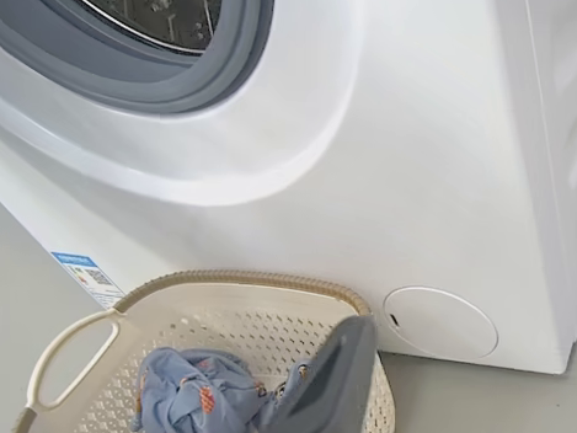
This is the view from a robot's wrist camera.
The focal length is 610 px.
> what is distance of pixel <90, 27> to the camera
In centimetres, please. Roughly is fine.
60 centimetres
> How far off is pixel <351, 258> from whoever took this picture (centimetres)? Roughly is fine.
52 centimetres
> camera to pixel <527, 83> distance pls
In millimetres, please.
365 millimetres
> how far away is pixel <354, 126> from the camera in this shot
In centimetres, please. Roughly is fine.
42 centimetres
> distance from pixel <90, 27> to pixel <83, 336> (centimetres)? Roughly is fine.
42 centimetres
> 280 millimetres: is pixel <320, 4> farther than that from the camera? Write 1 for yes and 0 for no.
1
